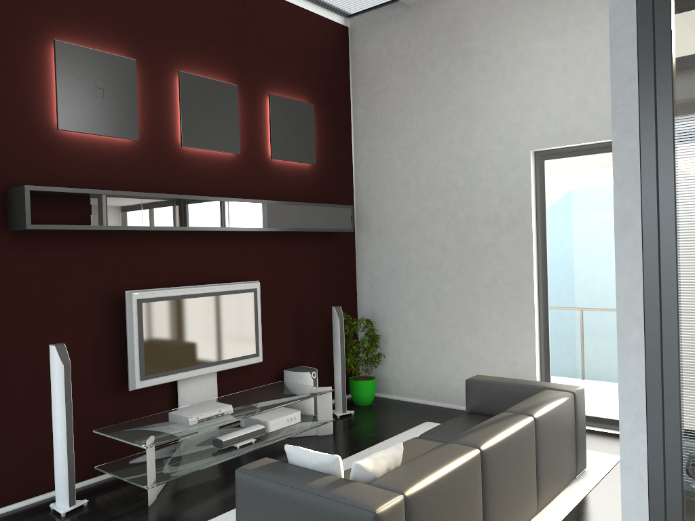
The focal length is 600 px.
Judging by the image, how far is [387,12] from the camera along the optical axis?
6997 mm

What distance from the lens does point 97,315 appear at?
481 cm

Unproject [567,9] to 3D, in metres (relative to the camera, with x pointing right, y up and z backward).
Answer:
(2.08, 2.38, -5.70)

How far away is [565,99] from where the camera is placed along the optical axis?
5.74 meters

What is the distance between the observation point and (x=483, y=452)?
3.31 meters

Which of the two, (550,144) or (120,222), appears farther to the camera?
(550,144)

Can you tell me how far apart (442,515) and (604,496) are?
6.09ft

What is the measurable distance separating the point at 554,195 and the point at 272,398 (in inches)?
132

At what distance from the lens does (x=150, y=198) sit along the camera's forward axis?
487cm

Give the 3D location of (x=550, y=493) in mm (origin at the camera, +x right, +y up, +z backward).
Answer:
(1358, -1563, -4035)

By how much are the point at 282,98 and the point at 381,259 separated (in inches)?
85.6

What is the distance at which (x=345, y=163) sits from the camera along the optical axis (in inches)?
286

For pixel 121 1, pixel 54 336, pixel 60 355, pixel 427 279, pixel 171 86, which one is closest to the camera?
pixel 60 355

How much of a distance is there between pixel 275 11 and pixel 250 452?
14.7ft

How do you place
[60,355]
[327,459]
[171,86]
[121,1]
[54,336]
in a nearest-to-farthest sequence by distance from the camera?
[327,459] → [60,355] → [54,336] → [121,1] → [171,86]

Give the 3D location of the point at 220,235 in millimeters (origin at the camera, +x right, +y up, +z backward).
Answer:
(-1217, 238, -5787)

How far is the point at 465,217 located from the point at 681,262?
5375 mm

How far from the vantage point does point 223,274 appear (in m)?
5.81

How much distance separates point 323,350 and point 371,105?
2.95 m

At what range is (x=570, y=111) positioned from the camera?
5713 mm

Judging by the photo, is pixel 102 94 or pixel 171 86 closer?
pixel 102 94

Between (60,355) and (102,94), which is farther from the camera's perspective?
(102,94)

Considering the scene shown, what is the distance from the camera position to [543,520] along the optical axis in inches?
151
